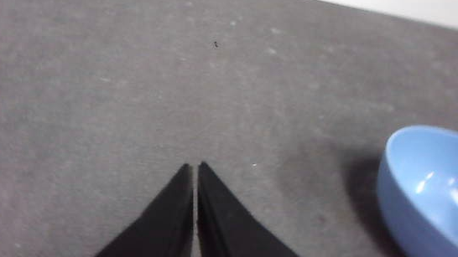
(1) How much reach is still needed along the approach axis to get level with the blue bowl near (418, 174)?
Solution: 15.7 cm.
(2) how far is the blue bowl near (418, 174) off the gripper centerline, left or right?
Solution: Right 17.7 cm.
